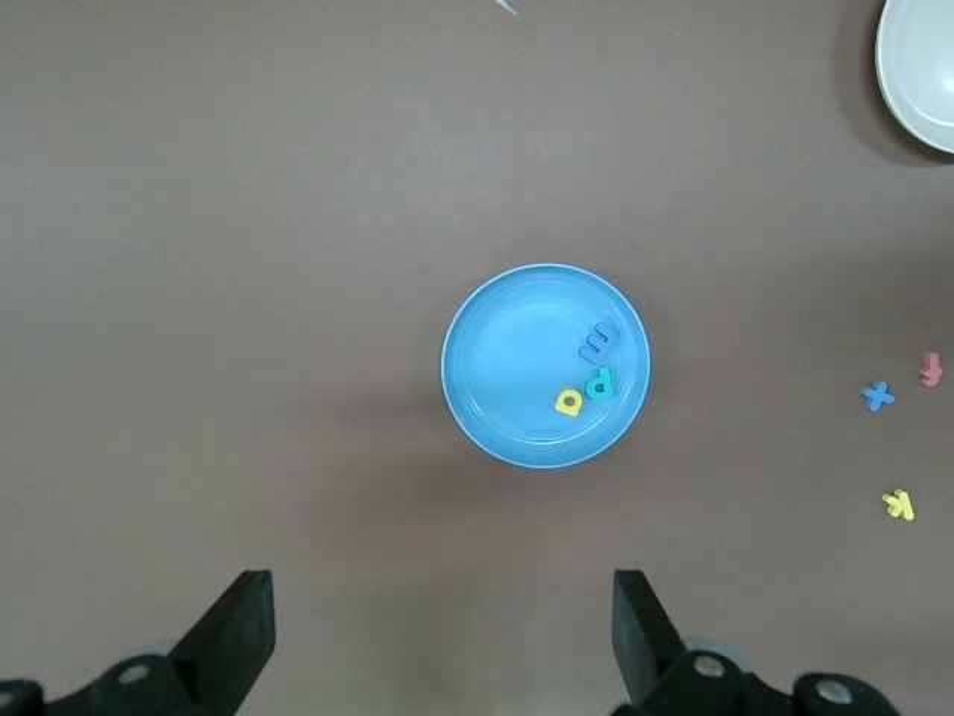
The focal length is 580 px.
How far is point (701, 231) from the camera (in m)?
0.546
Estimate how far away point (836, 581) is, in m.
0.609
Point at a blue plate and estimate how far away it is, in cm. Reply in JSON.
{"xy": [544, 361], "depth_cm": 56.3}
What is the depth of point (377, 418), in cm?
58.0
